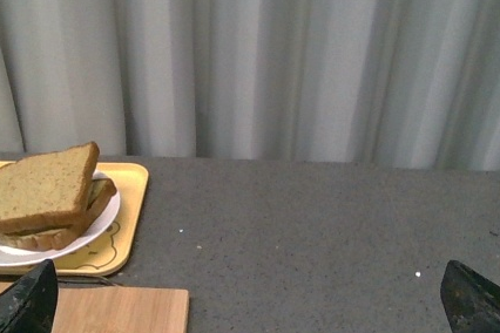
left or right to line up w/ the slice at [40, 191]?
left
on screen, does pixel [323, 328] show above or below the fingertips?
below
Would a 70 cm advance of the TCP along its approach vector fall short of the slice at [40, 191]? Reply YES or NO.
NO
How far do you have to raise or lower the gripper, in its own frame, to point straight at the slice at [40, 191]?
down: 20.8 cm
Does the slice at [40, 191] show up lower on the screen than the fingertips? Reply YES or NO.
NO
